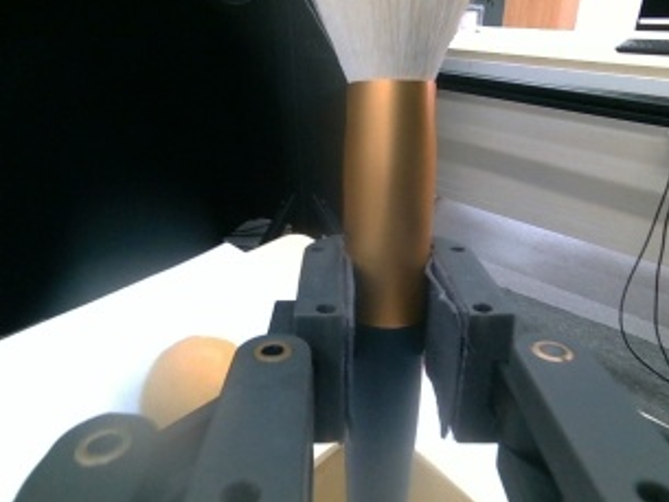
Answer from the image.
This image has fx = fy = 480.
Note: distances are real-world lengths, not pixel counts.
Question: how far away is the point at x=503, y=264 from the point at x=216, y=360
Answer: 1609 mm

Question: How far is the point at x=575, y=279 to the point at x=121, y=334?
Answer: 1383 mm

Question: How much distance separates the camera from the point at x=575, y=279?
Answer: 1455 mm

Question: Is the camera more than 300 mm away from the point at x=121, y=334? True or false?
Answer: True

